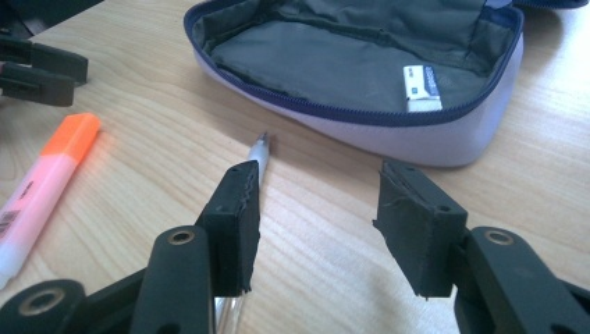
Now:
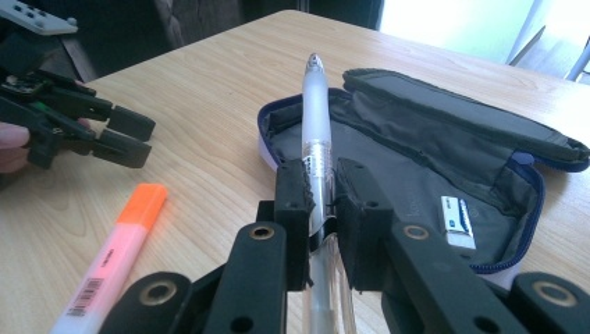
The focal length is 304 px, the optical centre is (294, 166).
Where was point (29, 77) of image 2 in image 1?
moved
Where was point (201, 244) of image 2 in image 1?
[136, 166]
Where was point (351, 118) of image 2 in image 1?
[303, 15]
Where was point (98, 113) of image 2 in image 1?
[18, 55]
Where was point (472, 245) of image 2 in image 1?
[438, 106]
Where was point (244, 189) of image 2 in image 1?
[185, 107]
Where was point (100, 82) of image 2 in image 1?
[41, 37]
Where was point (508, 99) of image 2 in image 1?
out of view
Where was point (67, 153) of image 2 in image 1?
[1, 107]
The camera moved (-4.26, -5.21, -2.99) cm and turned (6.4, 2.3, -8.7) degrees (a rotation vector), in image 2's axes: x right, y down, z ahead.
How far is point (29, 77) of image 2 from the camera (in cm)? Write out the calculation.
In image 1: it moved, so can't triangulate
Depth ≈ 24.4 cm
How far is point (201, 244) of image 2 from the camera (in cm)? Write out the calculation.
In image 1: (136, 166)
Lens distortion: small
With the camera's turn undone = (136, 166) rotated by (-6.4, -2.3, 8.7) degrees = (119, 175)
Shift in x = 119 − 201 = -82 px
Pixels from centre = 119 − 294 = -175 px
Depth = (focal length × move right − pixels from centre × move ahead) ÷ shift = (304 × (-4.26) − (-175) × (-2.99)) ÷ (-82) = (-1295.04 − 523.25) ÷ (-82) = -1818.29 ÷ (-82) = 22.2 cm
